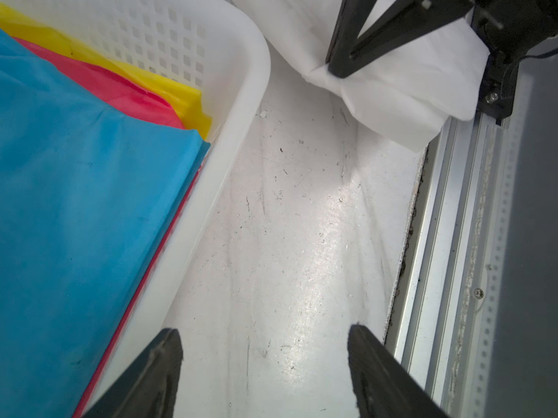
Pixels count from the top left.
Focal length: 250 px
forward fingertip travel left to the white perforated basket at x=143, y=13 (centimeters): 15
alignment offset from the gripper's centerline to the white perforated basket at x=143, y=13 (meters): left by 0.08, then up by 0.11
